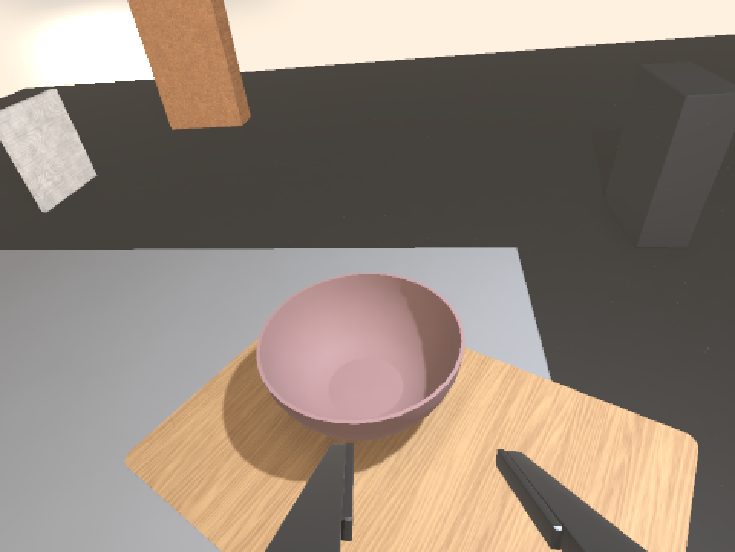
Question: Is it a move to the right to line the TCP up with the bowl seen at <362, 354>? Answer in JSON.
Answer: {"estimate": false}

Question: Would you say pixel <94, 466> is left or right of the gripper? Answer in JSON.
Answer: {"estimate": "left"}

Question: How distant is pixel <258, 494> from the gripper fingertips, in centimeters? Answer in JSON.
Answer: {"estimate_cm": 28.7}

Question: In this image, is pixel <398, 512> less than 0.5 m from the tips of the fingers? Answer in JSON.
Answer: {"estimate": true}

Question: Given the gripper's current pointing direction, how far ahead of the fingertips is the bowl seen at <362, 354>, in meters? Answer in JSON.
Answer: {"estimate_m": 0.339}

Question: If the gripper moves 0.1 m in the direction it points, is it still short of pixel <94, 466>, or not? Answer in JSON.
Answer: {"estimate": true}

